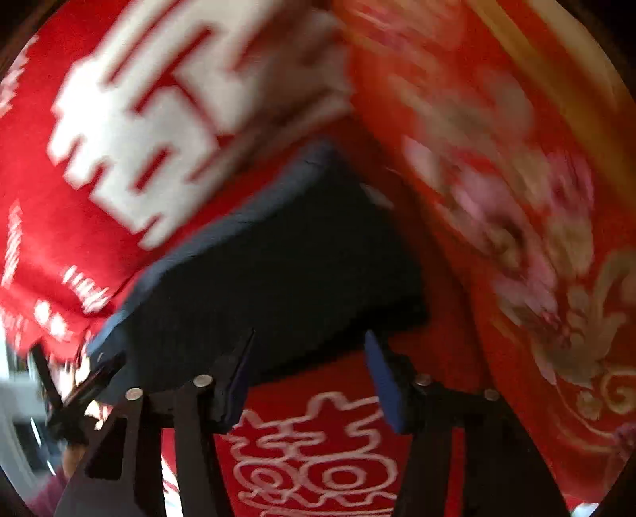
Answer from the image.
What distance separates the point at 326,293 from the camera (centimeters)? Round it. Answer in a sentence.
Relative to the camera, the point at 326,293 sits at a depth of 16 centimeters.
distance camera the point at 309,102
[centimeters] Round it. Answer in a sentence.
The z-distance from the camera to the point at 309,102 is 20 centimeters.
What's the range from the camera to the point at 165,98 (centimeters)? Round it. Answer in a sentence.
The point at 165,98 lies at roughly 16 centimeters from the camera.
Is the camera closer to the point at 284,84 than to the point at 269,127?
yes
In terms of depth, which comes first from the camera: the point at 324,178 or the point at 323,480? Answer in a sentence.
Out of the point at 324,178 and the point at 323,480, closest to the camera is the point at 323,480.
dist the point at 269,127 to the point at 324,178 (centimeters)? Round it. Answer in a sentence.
Between the point at 269,127 and the point at 324,178, the distance is 9 centimeters.
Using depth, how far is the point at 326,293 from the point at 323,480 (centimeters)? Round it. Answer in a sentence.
The direct distance between the point at 326,293 and the point at 323,480 works out to 13 centimeters.
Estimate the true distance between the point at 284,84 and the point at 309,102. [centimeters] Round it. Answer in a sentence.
In the real scene, the point at 284,84 and the point at 309,102 are separated by 3 centimeters, point to point.
